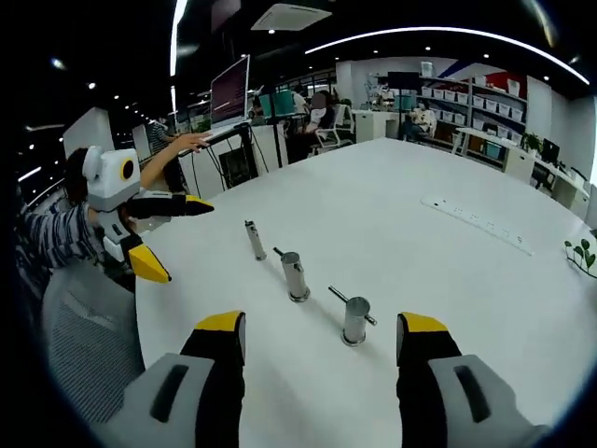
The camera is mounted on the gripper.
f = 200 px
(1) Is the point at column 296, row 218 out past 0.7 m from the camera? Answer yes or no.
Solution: no
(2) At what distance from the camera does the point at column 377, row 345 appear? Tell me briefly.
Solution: Roughly 0.166 m from the viewpoint.
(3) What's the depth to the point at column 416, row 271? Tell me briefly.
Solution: Estimated at 0.237 m.
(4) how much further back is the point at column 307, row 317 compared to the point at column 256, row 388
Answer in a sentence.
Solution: The point at column 307, row 317 is farther by 0.067 m.
